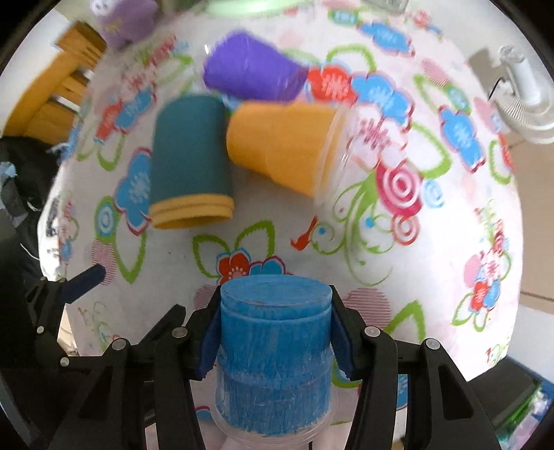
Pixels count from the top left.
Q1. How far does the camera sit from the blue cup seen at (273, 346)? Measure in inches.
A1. Close to 3.0 in.

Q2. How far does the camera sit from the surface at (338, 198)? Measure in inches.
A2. Close to 6.8 in.

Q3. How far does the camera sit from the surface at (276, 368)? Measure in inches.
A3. Close to 3.0 in.

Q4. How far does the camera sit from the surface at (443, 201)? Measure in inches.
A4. Close to 6.3 in.

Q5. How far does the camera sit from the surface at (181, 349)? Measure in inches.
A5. Close to 2.7 in.

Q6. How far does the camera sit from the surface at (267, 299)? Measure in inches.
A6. Close to 3.4 in.

